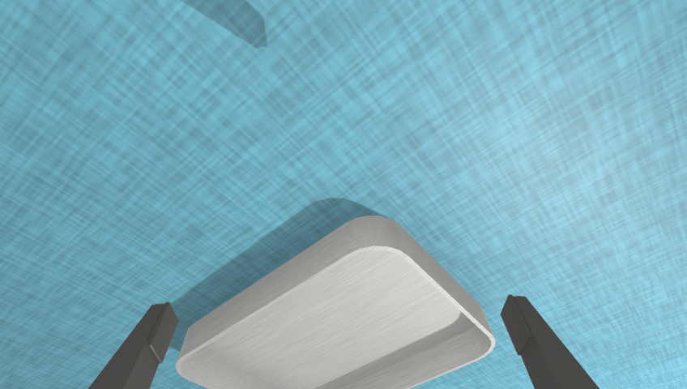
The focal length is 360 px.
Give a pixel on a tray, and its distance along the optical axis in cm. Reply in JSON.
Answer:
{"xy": [341, 319], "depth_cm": 26.8}

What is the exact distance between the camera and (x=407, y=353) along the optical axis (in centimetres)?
30.2

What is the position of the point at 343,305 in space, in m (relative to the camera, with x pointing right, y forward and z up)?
(0.000, 0.259, -0.081)

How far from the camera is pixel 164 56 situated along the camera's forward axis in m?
0.154

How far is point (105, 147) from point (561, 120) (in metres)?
0.231

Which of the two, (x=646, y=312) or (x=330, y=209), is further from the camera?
(x=646, y=312)

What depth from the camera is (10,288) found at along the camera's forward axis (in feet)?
0.771

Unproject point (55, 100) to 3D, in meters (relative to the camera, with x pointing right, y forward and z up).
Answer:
(-0.132, 0.163, 0.043)

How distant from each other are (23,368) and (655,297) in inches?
20.08

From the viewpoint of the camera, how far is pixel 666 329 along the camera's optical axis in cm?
30.5

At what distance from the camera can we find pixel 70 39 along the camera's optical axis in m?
0.148

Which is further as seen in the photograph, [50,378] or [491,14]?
[50,378]

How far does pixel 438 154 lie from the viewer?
0.190m

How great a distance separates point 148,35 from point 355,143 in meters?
0.103

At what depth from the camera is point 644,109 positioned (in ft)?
0.593

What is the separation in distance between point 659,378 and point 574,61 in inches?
15.05

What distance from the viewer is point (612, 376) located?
13.86 inches
